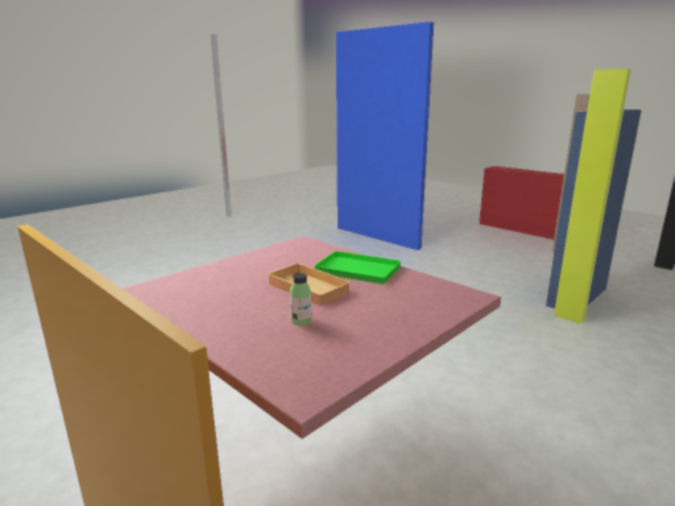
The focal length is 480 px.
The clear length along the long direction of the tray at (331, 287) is 19.5cm.
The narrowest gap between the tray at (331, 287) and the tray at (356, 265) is 3.2cm.
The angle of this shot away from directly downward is 71 deg.
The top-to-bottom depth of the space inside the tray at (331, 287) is 2.6cm.
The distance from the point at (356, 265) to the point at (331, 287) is 17.8cm.
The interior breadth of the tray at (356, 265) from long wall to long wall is 14.0cm.
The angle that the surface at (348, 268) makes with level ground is 5 deg.
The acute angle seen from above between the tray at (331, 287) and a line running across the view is 44 deg.
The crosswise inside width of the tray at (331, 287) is 10.3cm.
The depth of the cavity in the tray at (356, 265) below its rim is 1.8cm.
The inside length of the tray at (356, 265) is 20.7cm.
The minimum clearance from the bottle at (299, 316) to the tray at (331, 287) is 6.4cm.
